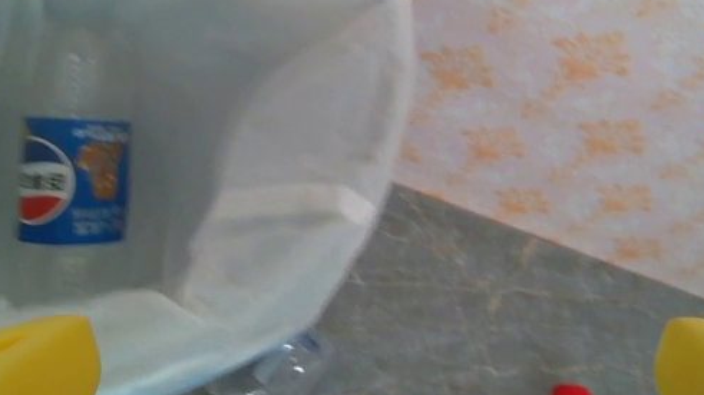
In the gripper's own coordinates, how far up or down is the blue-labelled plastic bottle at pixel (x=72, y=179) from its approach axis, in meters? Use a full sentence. In the end effector's frame, the vertical correction needed to align with the blue-labelled plastic bottle at pixel (x=72, y=179) is 0.098m down.
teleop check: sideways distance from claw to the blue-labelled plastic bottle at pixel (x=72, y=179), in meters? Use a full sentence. With respect to the gripper tips, the lateral displacement of the blue-labelled plastic bottle at pixel (x=72, y=179) is 0.181m left.
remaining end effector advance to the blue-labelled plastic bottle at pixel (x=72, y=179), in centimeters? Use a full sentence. Projected onto the approach axis, the distance from the fingertips to the blue-labelled plastic bottle at pixel (x=72, y=179) comes to 21.7cm.
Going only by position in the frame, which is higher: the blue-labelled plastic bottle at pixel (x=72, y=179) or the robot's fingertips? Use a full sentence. The blue-labelled plastic bottle at pixel (x=72, y=179) is higher in the frame.
